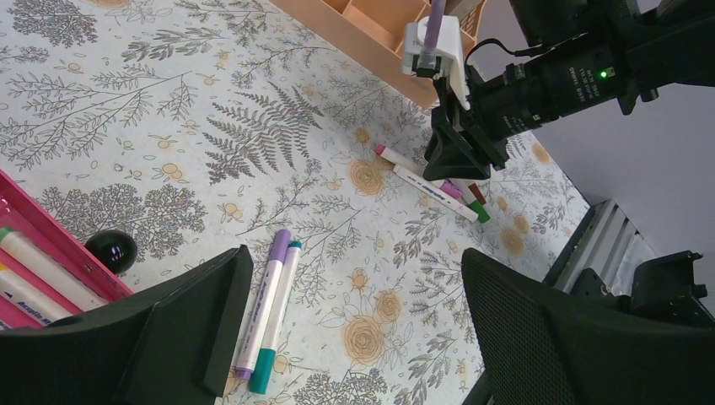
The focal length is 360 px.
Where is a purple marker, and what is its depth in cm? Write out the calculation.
Location: (276, 257)
Edge pixels: (241, 378), (286, 230)
Apparent size = sqrt((286 - 241)^2 + (378 - 230)^2) = 155 px
Actual size ≈ 12.1 cm
Depth = focal length * actual size / apparent size = 360 * 12.1 / 155 = 28.1 cm
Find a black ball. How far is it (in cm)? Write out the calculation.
Location: (110, 244)
Edge pixels: (98, 232), (131, 265)
Apparent size = sqrt((131 - 98)^2 + (265 - 232)^2) = 47 px
Actual size ≈ 3.0 cm
Depth = focal length * actual size / apparent size = 360 * 3.0 / 47 = 23.0 cm
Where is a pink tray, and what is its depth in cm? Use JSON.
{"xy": [23, 215], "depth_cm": 23.3}
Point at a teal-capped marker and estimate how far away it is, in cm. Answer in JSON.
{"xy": [269, 345], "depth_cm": 27.4}
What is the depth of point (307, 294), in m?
0.315
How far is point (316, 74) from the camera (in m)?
0.437
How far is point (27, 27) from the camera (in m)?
0.300
